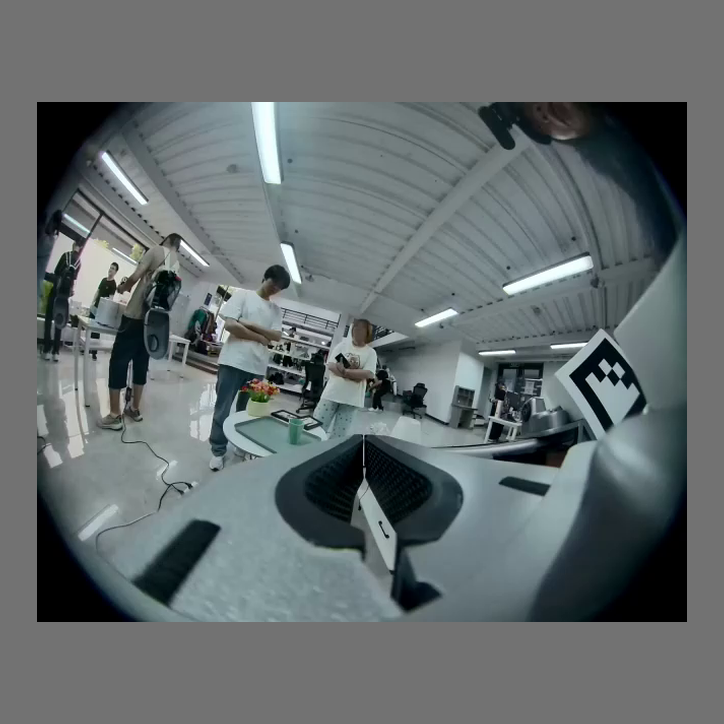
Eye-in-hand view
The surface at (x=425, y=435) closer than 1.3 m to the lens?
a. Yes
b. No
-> b. No
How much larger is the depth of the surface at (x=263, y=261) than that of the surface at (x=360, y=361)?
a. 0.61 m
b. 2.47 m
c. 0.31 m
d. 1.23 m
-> d. 1.23 m
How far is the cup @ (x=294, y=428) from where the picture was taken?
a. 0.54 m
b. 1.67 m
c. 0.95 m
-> a. 0.54 m
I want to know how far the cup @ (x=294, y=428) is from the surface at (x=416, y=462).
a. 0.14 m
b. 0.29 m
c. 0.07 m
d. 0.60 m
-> d. 0.60 m
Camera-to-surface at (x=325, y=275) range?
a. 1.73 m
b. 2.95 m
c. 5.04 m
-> b. 2.95 m
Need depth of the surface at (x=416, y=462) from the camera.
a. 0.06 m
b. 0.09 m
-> a. 0.06 m
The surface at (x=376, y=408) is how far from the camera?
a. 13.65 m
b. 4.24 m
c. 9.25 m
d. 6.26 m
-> b. 4.24 m
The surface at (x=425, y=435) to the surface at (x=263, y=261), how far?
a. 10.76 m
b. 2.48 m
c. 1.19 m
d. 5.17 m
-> d. 5.17 m
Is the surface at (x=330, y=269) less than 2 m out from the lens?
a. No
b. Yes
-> a. No
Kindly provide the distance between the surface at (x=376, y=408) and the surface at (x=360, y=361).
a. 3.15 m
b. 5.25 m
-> a. 3.15 m
